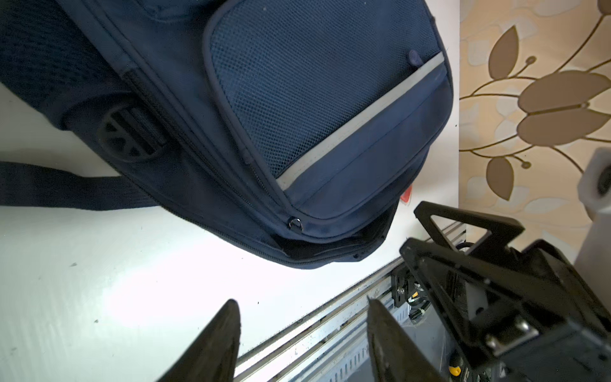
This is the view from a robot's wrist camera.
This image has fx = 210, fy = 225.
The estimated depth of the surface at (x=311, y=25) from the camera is 5.9 in.
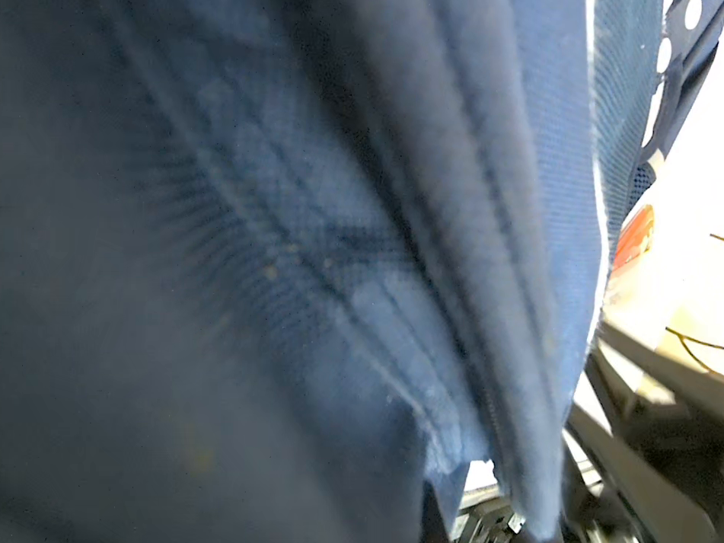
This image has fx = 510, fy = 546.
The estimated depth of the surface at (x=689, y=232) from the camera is 23.0 in.
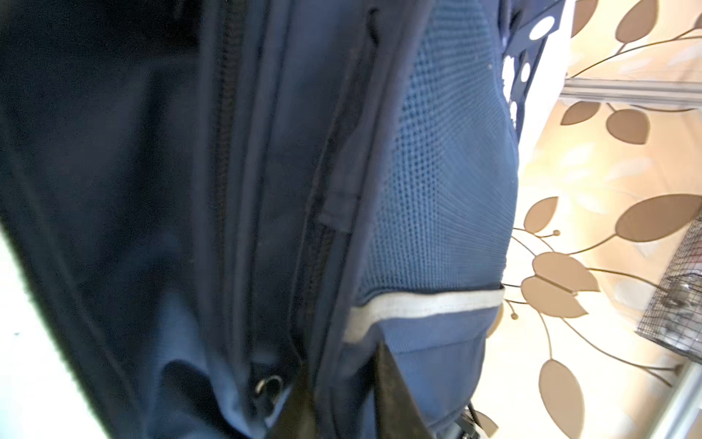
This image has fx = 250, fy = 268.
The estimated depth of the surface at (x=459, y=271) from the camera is 4.7 in.
